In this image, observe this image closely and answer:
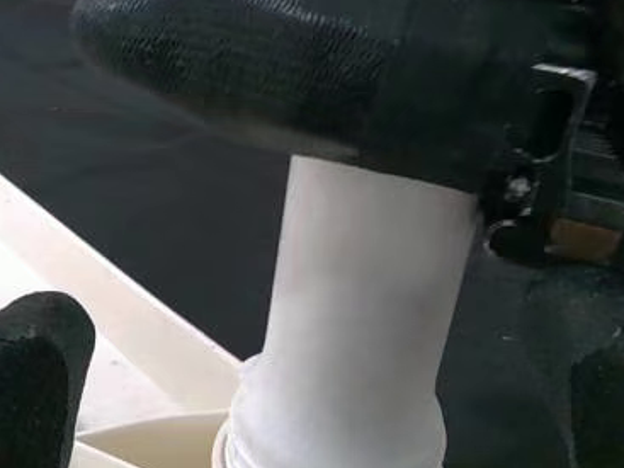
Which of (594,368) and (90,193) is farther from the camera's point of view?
(90,193)

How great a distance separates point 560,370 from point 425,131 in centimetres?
3.4

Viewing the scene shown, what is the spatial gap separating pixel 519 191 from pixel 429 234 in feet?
0.076

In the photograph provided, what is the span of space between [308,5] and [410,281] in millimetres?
55

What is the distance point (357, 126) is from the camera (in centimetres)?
9.0

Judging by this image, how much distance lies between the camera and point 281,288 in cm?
14.0

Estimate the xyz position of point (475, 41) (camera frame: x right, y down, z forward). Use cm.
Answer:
(2.0, -2.4, 8.7)

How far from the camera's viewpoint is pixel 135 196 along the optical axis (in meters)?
0.409

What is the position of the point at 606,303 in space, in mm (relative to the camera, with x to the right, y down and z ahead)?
(35, 8, 84)

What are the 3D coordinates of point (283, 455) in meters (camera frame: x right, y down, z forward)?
(-0.006, 0.047, 0.148)

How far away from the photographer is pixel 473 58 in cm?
8.7

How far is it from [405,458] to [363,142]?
0.085m

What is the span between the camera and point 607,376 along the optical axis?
0.079 m

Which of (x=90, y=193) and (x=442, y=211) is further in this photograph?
(x=90, y=193)

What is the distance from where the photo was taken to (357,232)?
119 millimetres

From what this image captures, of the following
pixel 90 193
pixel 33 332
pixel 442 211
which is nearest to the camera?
pixel 33 332

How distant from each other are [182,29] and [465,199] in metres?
0.053

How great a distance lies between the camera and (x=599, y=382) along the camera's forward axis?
81 millimetres

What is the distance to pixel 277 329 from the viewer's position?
0.472ft

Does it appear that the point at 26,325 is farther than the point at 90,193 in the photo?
No

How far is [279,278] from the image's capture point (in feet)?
0.461

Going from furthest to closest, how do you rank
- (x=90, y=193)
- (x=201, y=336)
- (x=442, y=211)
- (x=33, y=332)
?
(x=90, y=193)
(x=201, y=336)
(x=442, y=211)
(x=33, y=332)

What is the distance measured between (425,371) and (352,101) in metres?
0.072
